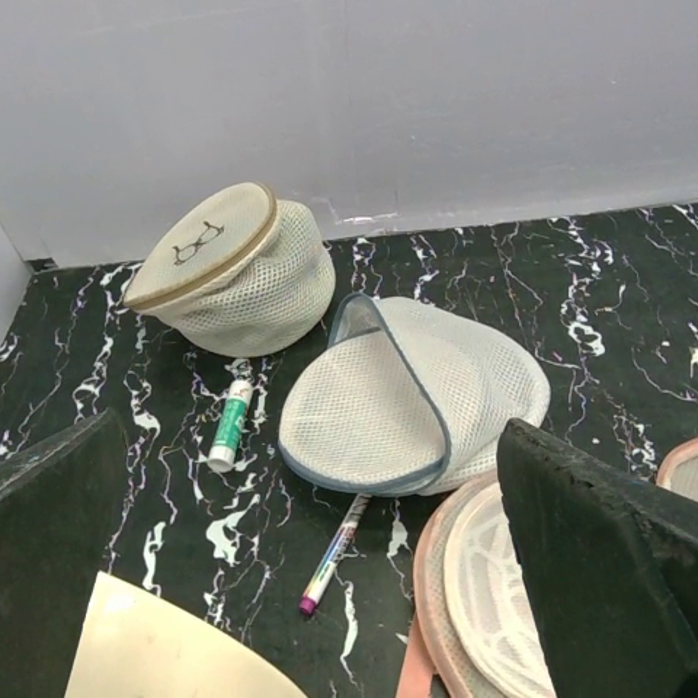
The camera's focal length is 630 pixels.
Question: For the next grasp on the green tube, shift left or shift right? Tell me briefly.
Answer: left

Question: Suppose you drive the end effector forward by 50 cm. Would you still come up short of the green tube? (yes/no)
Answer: No.

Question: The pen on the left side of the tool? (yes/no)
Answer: No.

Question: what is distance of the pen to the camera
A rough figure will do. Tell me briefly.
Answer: Approximately 43 cm.

